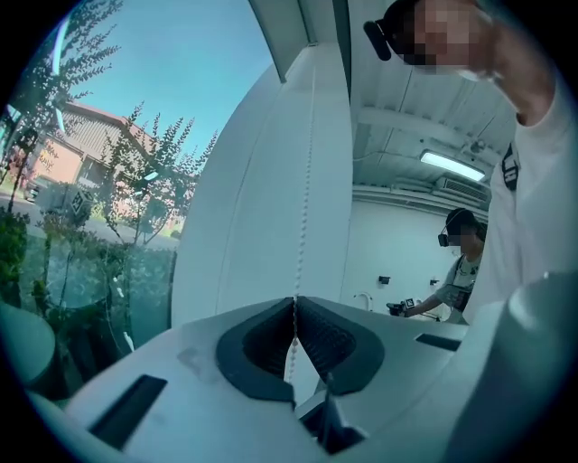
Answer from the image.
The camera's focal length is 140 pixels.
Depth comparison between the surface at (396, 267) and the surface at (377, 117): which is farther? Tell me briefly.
The surface at (396, 267), I'd say.
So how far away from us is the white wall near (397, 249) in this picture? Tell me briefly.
Estimated at 2.28 metres.
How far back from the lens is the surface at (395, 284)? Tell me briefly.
About 2.09 metres from the camera.
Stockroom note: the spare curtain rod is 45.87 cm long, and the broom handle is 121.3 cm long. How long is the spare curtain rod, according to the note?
The spare curtain rod is 45.87 cm long.
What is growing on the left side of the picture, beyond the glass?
Trees and bushes are growing there.
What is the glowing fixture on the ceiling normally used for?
It is used to light up the room.
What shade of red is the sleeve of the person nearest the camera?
It isn't red; it's white.
